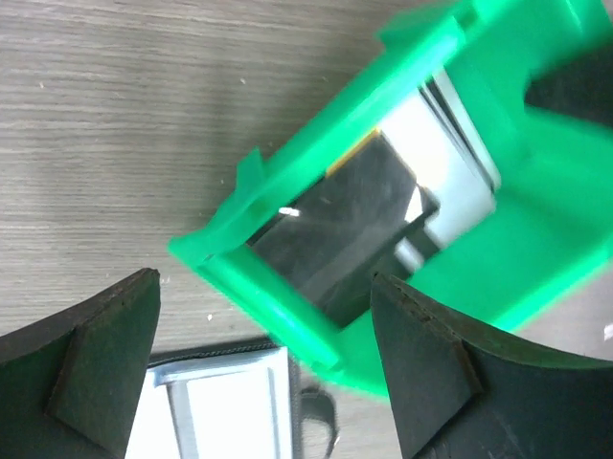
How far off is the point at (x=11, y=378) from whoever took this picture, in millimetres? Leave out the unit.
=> 61
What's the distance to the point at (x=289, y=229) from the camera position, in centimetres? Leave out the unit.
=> 21.7
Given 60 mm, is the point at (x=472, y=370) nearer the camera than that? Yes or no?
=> no
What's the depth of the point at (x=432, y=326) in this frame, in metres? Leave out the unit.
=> 0.097
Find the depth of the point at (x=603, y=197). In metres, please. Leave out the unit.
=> 0.188
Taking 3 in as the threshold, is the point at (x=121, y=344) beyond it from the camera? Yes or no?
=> yes
